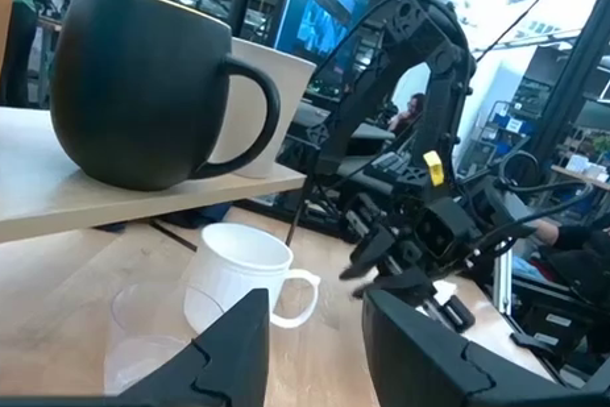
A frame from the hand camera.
From the camera's view, which way would the black mug have to be slid to move it toward the gripper, right or left?

Right

Compared with the spot now at the image centre, does the black mug slip out of the picture earlier or later when the camera turns left?

Later

